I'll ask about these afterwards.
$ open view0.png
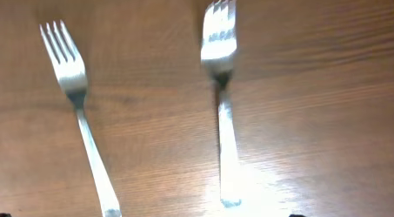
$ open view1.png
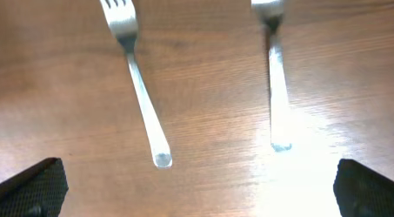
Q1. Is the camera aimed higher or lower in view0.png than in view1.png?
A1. higher

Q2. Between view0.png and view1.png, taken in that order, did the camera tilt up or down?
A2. down

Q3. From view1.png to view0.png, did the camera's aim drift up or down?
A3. up

